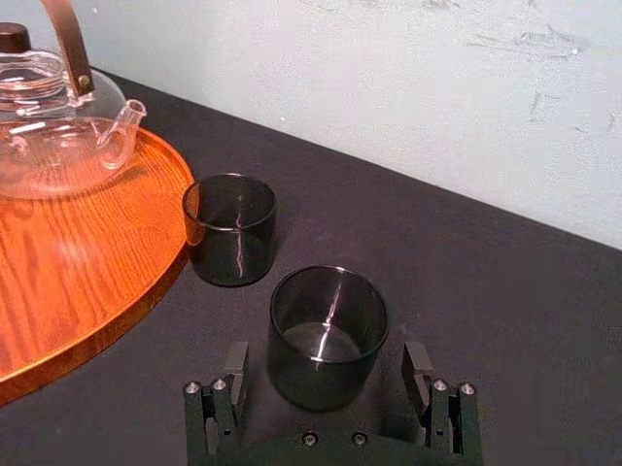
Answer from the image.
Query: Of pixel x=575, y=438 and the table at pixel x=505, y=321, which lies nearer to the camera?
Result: pixel x=575, y=438
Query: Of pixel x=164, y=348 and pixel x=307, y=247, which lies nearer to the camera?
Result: pixel x=164, y=348
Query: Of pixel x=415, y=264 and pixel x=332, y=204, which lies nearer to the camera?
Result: pixel x=415, y=264
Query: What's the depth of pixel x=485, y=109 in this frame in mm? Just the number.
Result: 361
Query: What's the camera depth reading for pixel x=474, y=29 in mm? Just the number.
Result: 329
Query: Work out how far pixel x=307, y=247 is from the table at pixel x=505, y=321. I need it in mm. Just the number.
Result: 163
